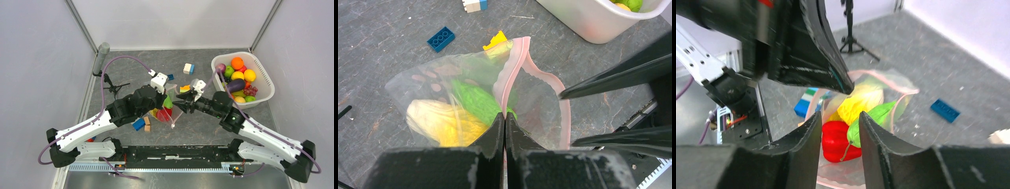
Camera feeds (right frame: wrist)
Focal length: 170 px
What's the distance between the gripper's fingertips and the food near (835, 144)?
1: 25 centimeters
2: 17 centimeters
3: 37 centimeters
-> 2
